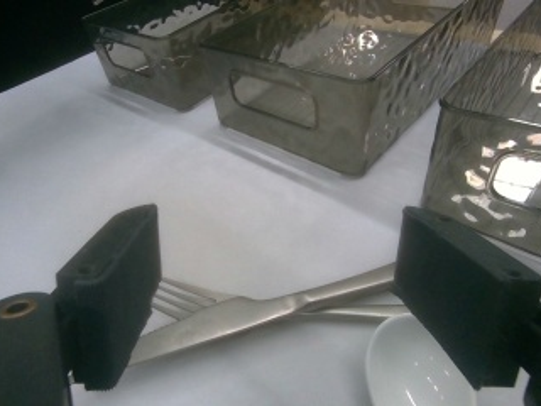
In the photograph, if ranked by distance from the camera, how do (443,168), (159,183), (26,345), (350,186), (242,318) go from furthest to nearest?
(159,183)
(350,186)
(443,168)
(242,318)
(26,345)

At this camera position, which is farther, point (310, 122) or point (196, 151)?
point (196, 151)

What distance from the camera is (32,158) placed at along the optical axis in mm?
343

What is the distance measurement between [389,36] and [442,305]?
1.411ft

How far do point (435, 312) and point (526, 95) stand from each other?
0.317 meters

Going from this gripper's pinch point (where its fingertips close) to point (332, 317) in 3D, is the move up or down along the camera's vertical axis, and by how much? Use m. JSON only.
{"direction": "down", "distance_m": 0.054}

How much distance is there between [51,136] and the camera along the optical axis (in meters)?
0.369

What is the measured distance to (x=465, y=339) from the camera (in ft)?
0.256

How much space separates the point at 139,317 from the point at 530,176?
191 mm

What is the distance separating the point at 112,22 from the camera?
40.8cm

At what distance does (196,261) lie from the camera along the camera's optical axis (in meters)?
0.233

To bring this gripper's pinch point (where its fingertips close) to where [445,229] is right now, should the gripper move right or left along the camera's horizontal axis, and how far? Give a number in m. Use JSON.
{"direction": "right", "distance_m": 0.039}

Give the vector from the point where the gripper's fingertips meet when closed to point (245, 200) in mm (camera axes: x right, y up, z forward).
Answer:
(-19, 8, 157)

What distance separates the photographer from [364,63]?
0.399m

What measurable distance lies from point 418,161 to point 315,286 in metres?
0.133

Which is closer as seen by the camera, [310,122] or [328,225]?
[328,225]

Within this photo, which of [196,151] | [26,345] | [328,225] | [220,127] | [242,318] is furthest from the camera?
[220,127]

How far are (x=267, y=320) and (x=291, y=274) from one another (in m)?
0.040

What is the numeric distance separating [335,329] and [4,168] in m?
0.338

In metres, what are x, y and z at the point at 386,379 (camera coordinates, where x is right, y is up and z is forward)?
(0.049, -0.076, 0.161)

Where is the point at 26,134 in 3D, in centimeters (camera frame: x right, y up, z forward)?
(-26.3, 7.4, 37.7)

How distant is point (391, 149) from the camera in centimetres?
29.3

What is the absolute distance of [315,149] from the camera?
0.915 feet

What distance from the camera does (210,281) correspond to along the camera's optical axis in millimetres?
221

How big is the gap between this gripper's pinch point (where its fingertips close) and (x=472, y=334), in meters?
0.057

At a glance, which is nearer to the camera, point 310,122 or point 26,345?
point 26,345

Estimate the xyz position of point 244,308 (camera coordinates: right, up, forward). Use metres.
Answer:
(-0.014, -0.055, 0.190)
